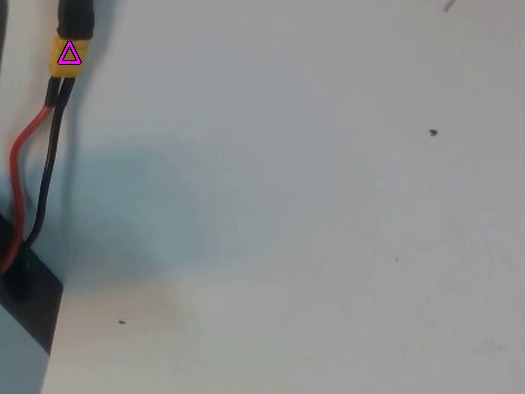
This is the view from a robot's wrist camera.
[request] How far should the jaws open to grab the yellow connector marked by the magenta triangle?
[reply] around 1.0 centimetres
